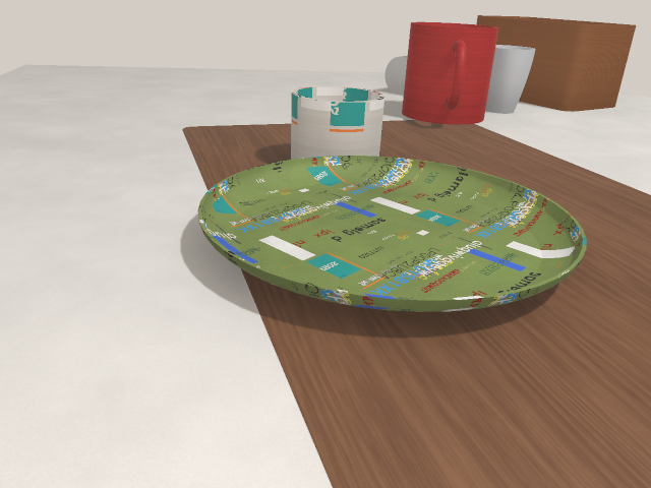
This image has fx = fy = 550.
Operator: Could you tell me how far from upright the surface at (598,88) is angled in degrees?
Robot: ~0°.
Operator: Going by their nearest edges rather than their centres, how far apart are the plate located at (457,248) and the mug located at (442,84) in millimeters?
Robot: ~173 mm.
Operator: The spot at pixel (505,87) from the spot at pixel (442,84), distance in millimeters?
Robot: ~103 mm.
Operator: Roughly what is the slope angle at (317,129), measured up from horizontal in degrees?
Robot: ~90°.
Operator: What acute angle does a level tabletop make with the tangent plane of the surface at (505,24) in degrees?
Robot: ~90°.
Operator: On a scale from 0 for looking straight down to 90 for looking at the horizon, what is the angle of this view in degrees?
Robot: ~65°.
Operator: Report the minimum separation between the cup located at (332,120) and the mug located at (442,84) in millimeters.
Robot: ~123 mm.
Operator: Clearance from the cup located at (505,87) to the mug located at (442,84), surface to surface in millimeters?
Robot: ~15 mm.
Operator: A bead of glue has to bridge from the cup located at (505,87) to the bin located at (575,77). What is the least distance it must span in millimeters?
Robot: ~49 mm.
